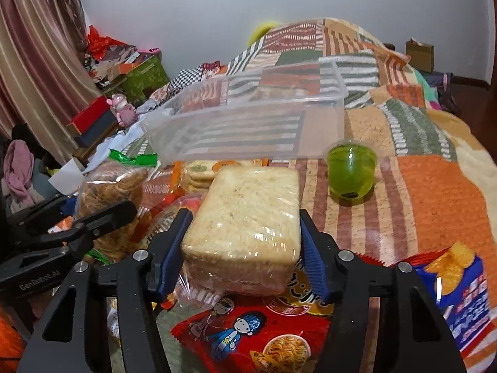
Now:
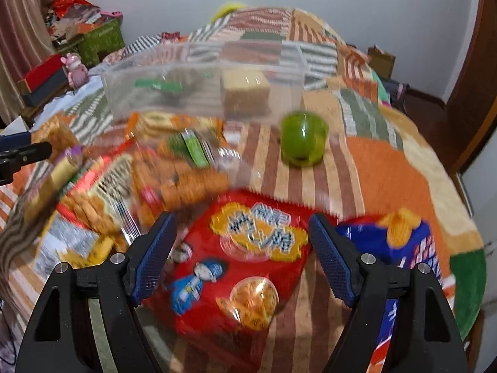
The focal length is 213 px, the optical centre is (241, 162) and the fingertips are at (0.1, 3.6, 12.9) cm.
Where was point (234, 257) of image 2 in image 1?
[273, 311]
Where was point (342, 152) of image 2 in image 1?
[394, 177]
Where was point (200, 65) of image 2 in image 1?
[239, 105]
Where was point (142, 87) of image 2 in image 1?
[184, 132]
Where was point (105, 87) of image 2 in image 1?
[147, 137]
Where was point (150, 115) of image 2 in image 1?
[192, 165]
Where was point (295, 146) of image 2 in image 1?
[343, 181]
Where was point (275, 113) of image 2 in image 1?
[320, 144]
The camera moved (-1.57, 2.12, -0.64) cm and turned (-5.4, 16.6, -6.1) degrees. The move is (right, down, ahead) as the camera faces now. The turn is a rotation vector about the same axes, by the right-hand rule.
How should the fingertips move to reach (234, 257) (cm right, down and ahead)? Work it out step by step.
Same point in image 1: (273, 311)
Lens distortion: too large to triangulate
Depth ≈ 11.0 cm
Right of the camera ≈ -0.4 cm
Down from the camera ≈ 5.3 cm
From the fingertips = (right, down, depth) - fingertips = (-0.4, 5.3, 11.0) - (0.1, 3.6, 12.9) = (-0.5, 1.7, -1.9) cm
If I closed now, would that point be between the fingertips? maybe
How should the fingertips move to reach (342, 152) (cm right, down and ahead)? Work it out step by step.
Same point in image 1: (394, 177)
Lens distortion: too large to triangulate
Depth ≈ 21.3 cm
Right of the camera ≈ 11.0 cm
Down from the camera ≈ -1.1 cm
From the fingertips = (right, down, depth) - fingertips = (11.0, -1.1, 21.3) - (0.1, 3.6, 12.9) = (10.9, -4.7, 8.4) cm
If I closed now, would that point be between the fingertips? no
